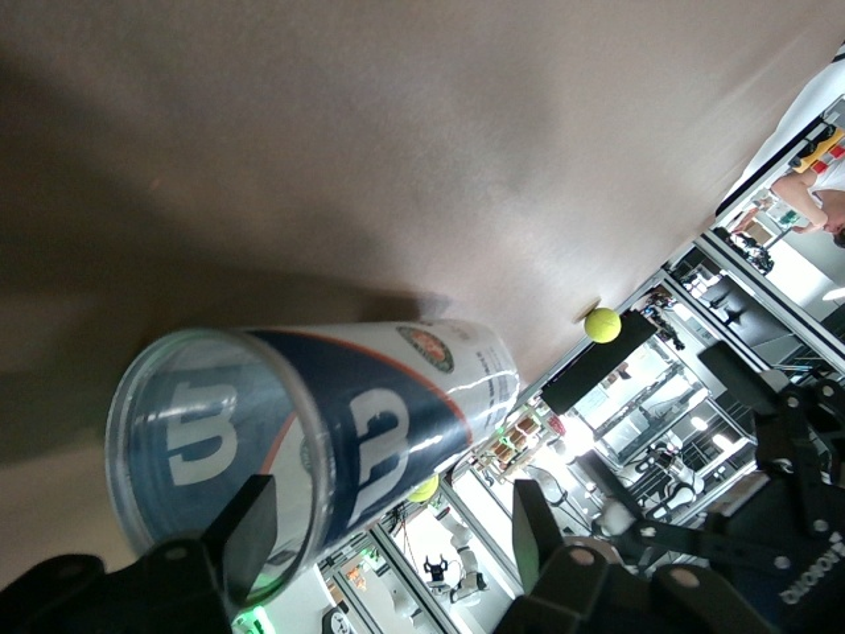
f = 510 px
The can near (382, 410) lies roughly 4.5 cm from the fingertips.
